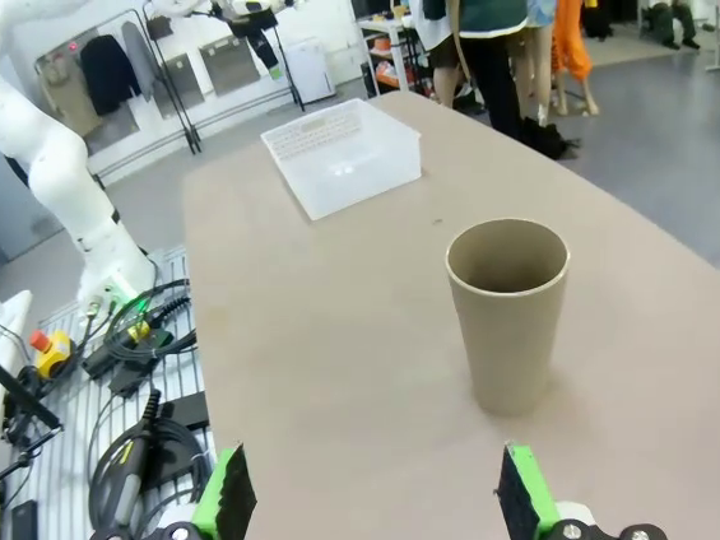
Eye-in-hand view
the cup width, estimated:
7 cm
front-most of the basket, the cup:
the cup
